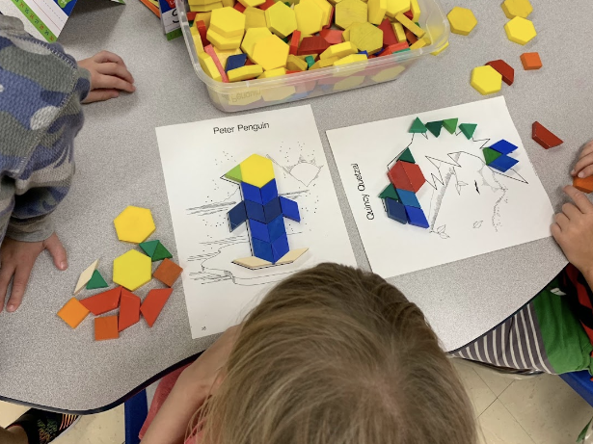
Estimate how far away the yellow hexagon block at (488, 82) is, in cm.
85.4
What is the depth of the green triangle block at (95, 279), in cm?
64.8
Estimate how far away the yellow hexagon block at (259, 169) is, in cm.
73.8
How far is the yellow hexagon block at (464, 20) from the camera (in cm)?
89.6
